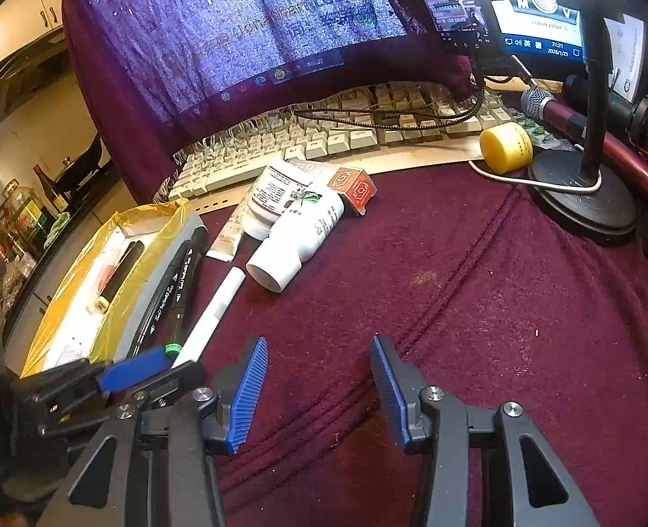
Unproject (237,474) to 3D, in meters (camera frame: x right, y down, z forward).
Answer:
(-0.044, 0.107, 0.105)

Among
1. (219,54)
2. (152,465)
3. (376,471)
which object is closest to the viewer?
(152,465)

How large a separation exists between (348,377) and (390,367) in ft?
0.135

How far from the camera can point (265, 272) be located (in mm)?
162

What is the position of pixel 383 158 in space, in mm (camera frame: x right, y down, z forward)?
(56, -99, 243)

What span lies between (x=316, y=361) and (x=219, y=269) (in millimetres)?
126

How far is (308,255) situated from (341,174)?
0.070 metres

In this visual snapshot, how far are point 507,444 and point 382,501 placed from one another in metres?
0.065

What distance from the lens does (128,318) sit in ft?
0.611

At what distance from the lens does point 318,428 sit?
113mm

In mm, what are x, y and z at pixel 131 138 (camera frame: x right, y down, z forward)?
(-278, -184, 297)

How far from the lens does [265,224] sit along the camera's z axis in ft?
0.656

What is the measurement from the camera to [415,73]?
9.97 inches

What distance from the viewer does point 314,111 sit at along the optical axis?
295 millimetres

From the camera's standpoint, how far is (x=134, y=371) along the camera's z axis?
138mm

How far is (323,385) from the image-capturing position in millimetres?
128

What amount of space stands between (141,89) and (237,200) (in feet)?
0.850

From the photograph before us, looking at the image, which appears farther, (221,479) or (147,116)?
(147,116)

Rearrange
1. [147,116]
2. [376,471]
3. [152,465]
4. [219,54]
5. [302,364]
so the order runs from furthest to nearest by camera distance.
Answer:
1. [147,116]
2. [219,54]
3. [302,364]
4. [376,471]
5. [152,465]

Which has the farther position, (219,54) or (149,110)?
(149,110)

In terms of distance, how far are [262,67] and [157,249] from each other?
247 millimetres

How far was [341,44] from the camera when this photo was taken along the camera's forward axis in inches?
9.57
